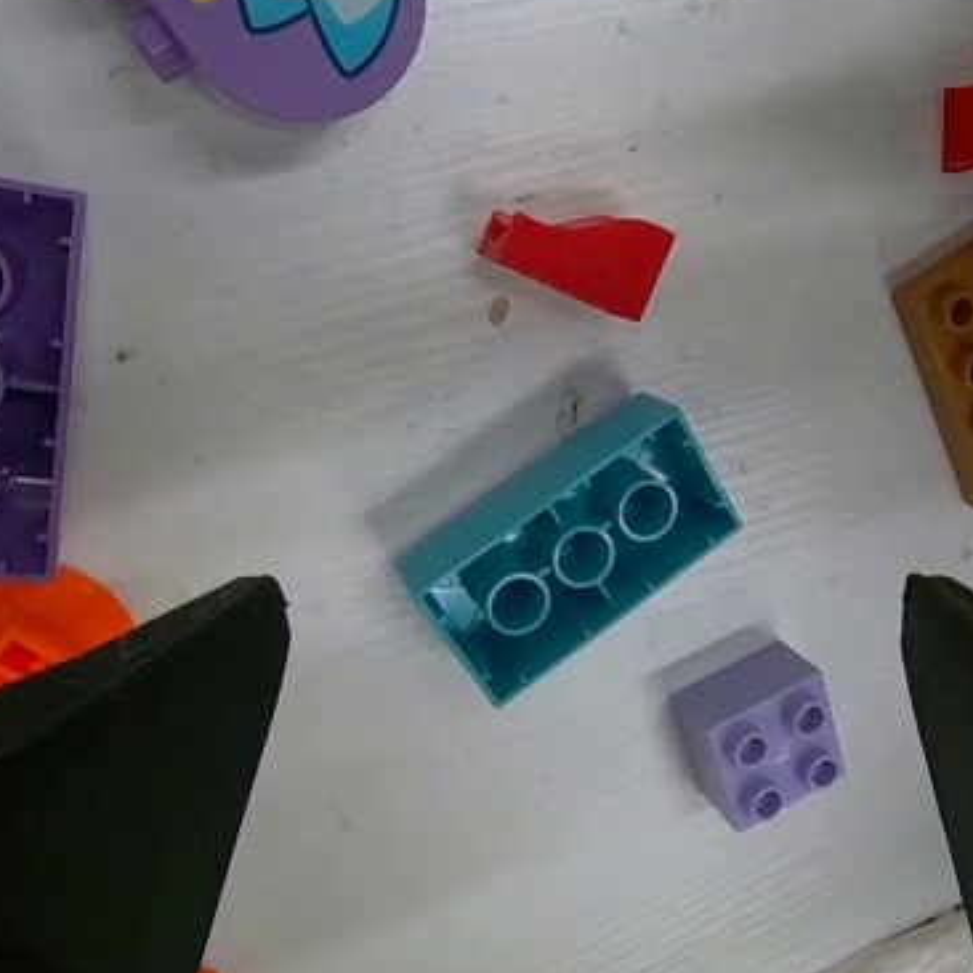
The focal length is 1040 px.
Prompt: If the image were flipped left-to-right, on which side of the teal brick @ (567, 546) would the lilac square be, right or left?
Response: left

Prompt: The lilac square sits toward which compass direction, east or west, if this photo was taken with the camera level and looking north?
Response: east

